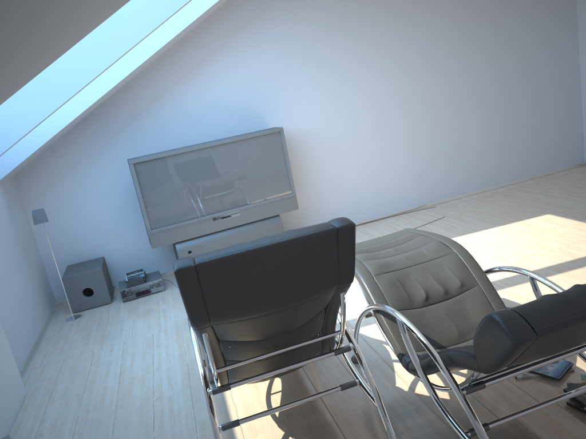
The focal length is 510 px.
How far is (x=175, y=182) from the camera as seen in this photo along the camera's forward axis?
5329mm

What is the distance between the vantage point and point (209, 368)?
2.52 meters

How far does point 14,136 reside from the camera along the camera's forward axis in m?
3.46

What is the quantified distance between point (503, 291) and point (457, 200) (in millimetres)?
2963

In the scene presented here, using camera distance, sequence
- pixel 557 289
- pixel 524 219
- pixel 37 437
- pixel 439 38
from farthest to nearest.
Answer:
pixel 439 38 > pixel 524 219 > pixel 37 437 > pixel 557 289

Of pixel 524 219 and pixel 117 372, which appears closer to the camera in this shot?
pixel 117 372

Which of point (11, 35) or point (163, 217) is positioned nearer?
point (11, 35)

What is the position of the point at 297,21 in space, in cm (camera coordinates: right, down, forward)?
(6, -229, 586)

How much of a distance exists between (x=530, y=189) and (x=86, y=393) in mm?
5701

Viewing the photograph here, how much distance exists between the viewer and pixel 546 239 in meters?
4.84

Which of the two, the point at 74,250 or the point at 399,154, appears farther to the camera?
the point at 399,154

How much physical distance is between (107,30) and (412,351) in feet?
9.44

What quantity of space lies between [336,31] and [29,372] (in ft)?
15.6

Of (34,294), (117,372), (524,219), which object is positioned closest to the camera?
(117,372)

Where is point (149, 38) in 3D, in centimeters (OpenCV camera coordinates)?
(-137, -173, 485)

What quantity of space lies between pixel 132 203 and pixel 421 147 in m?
3.66

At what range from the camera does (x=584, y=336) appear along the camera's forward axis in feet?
5.92

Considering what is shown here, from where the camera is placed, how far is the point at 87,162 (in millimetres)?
5537

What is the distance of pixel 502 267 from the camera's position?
2.84m

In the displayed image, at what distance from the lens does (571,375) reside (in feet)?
9.24

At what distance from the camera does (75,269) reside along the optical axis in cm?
544

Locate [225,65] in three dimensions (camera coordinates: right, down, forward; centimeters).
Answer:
(-76, -174, 574)

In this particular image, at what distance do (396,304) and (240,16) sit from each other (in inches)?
162
